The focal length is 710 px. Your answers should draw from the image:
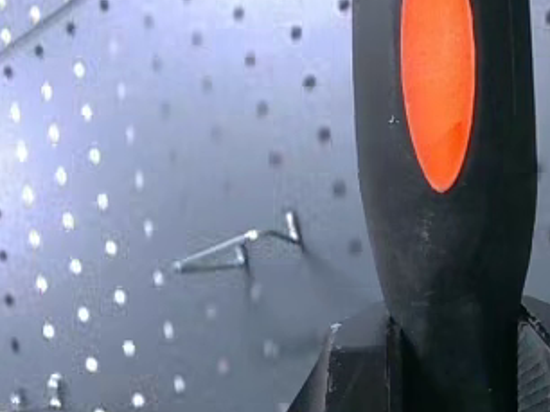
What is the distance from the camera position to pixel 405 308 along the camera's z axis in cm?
8.9

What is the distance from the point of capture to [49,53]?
422mm

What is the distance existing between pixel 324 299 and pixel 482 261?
0.696 ft

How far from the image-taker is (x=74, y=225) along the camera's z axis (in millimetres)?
390

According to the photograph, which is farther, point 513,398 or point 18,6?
point 18,6

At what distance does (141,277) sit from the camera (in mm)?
357

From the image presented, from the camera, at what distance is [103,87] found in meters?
0.392

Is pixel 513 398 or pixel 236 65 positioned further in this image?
pixel 236 65

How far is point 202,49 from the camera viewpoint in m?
0.357

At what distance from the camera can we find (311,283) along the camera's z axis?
29.9cm

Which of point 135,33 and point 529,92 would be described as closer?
point 529,92

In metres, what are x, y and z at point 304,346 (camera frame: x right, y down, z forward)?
(0.012, 0.059, 0.295)

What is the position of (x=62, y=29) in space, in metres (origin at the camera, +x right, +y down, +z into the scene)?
(-0.115, -0.096, 0.419)

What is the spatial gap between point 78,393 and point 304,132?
0.588ft

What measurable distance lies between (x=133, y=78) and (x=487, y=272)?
320 millimetres

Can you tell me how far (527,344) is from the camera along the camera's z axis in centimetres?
8.1

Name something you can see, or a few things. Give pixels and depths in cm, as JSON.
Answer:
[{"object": "screwdriver", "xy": [444, 170], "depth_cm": 8.5}]

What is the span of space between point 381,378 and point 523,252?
2.6cm
